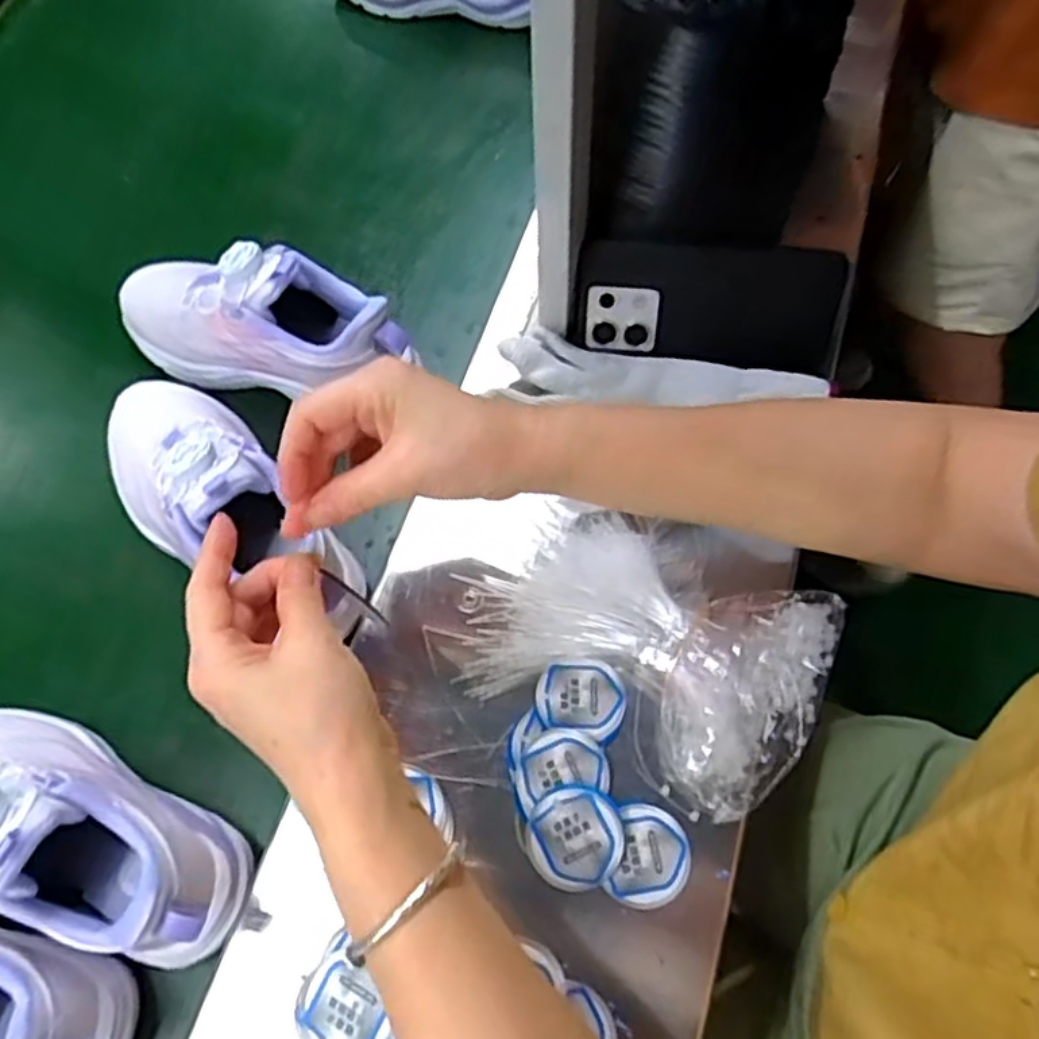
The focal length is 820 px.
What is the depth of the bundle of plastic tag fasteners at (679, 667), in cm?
46.3
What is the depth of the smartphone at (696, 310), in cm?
52.8
